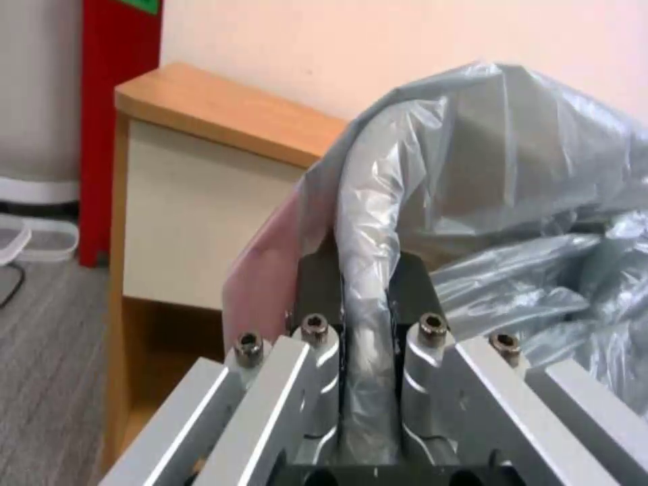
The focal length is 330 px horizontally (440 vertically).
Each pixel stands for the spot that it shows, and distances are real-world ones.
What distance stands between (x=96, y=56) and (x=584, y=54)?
1103mm

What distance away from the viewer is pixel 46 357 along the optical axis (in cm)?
59.6

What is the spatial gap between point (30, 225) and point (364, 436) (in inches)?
41.89

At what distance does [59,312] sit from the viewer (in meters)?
0.682

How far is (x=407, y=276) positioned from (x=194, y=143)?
0.263 metres

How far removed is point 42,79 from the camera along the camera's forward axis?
75.0cm

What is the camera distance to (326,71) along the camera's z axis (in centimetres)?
65.9

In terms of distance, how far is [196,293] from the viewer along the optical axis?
0.367m

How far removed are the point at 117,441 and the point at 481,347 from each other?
49.2 centimetres

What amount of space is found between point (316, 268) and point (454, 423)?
5.6 centimetres

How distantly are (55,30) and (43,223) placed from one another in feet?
1.203

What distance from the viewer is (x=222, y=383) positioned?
0.081m

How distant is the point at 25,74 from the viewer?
0.732 m

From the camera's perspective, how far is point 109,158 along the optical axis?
75.0 centimetres

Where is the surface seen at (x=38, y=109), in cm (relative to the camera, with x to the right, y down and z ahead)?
(-67.6, -23.9, 76.7)

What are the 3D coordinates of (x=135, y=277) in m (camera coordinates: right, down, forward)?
(-0.201, 0.027, 0.345)

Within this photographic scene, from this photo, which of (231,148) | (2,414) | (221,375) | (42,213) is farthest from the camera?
(42,213)

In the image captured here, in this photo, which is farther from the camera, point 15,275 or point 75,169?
point 75,169

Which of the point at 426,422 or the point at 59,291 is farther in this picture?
the point at 59,291

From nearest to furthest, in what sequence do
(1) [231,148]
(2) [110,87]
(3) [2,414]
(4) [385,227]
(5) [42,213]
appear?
(4) [385,227]
(1) [231,148]
(3) [2,414]
(2) [110,87]
(5) [42,213]

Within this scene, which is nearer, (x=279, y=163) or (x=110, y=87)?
(x=279, y=163)

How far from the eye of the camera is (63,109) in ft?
2.612

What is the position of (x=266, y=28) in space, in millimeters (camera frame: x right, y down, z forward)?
(-109, -301, 609)
